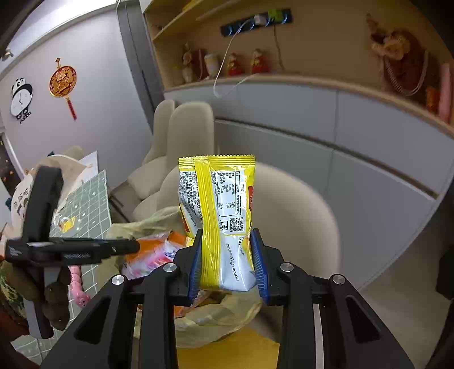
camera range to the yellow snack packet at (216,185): 4 inches.
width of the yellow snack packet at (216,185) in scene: 2 inches.
